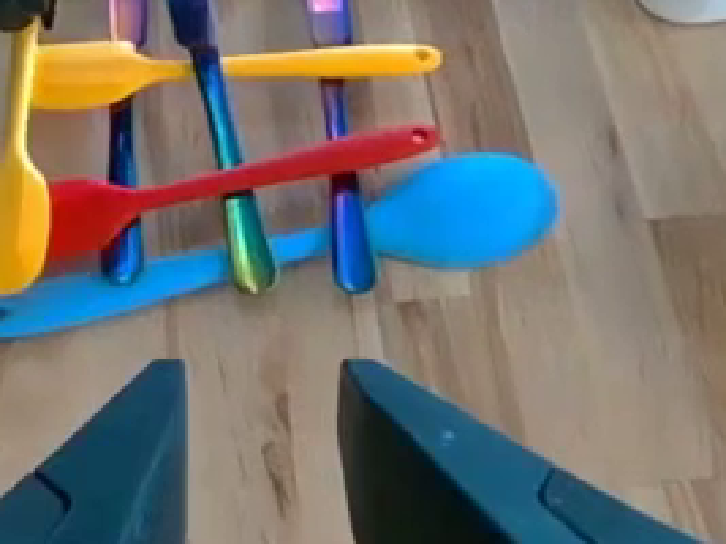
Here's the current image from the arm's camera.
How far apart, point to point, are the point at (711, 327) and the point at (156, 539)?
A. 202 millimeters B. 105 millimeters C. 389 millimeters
C.
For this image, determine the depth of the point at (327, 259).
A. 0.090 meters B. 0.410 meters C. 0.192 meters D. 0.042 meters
B.
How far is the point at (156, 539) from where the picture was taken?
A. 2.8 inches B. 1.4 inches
A.
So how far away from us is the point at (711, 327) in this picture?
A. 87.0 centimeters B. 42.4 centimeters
B.
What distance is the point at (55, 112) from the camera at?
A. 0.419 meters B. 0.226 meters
A.
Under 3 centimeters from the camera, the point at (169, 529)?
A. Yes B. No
B.
